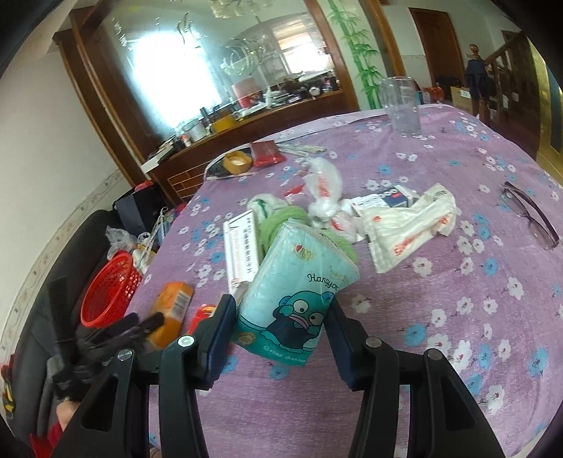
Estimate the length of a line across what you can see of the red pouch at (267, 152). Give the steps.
Physical size ~ 7.5 cm
Edges: (251, 155), (279, 150)
Size in the image = sqrt((279 - 251)**2 + (155 - 150)**2) = 28 px
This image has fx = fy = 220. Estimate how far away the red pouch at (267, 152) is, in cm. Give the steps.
Distance = focal length * physical size / size in the image = 220 * 7.5 / 28 = 58.9 cm
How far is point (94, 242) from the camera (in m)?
0.962
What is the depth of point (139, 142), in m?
1.063
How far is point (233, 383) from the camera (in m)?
0.181
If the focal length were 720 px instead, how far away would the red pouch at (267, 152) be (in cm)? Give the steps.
Distance = focal length * physical size / size in the image = 720 * 7.5 / 28 = 192.9 cm
